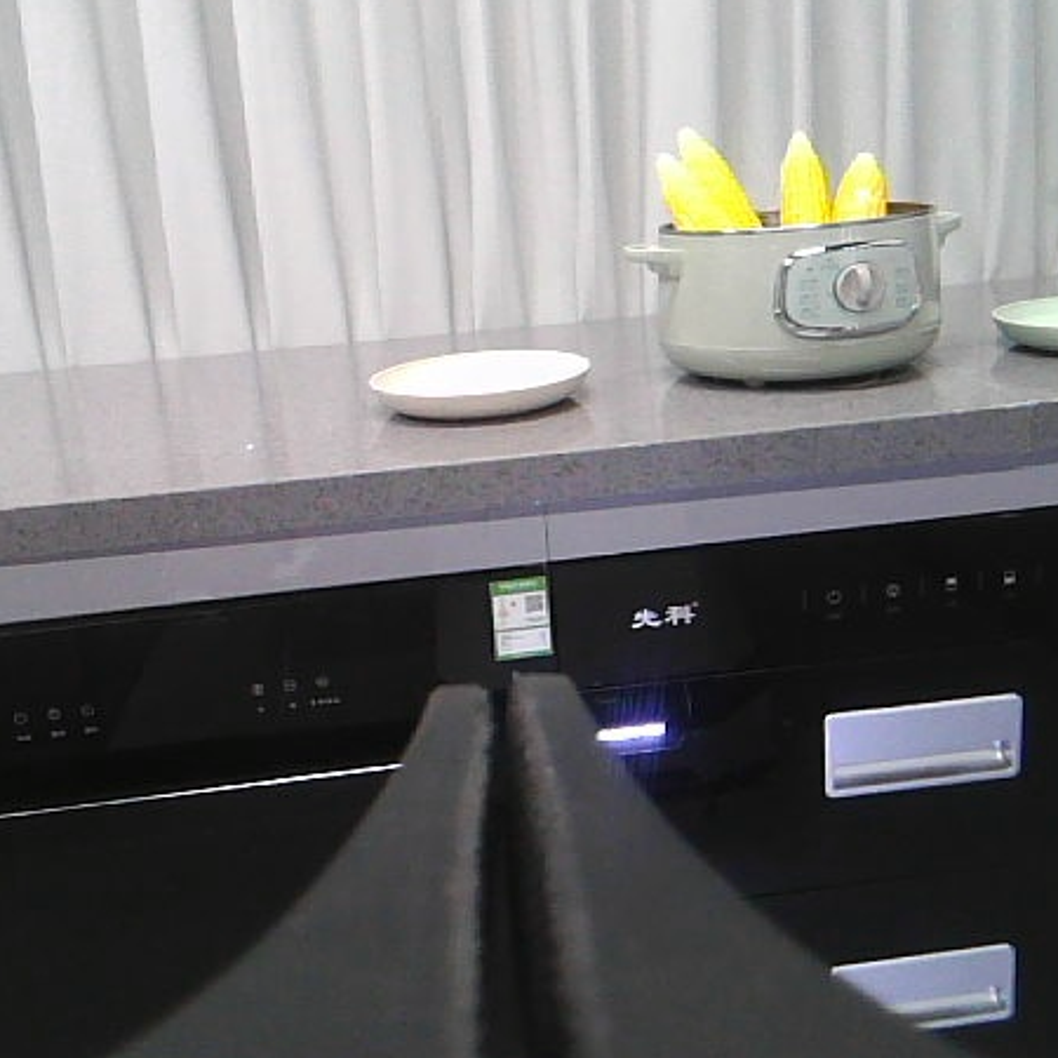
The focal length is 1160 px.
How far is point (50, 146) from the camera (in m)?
1.36
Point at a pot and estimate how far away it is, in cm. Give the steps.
Location: (798, 302)
Edge pixels: (661, 306), (940, 284)
Apparent size = sqrt((940 - 661)^2 + (306 - 284)^2) = 280 px
Actual size: about 23.9 cm
Depth = focal length * actual size / apparent size = 1160 * 23.9 / 280 = 99.0 cm
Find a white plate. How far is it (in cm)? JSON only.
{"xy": [537, 384], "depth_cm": 95.4}
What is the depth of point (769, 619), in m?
0.92
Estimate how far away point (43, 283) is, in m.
1.42
